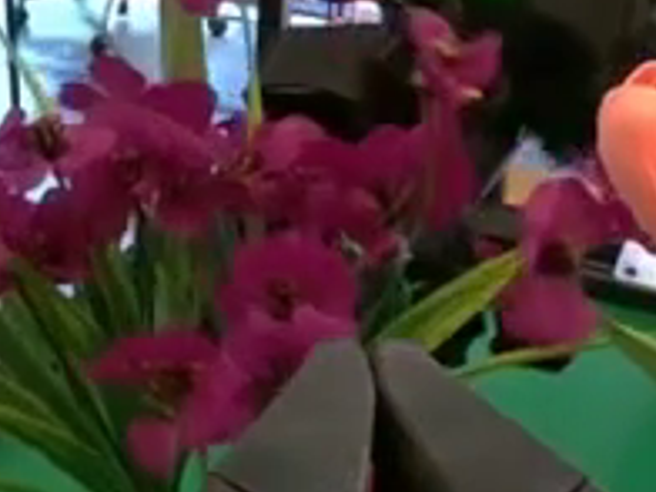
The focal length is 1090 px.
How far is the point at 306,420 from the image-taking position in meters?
0.084

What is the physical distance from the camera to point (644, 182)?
0.759ft

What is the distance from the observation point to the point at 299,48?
15.76 inches

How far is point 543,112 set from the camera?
44.9 cm

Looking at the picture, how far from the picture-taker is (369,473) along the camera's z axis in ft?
0.263

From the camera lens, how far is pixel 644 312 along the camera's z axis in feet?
2.371

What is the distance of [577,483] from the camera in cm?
7.5
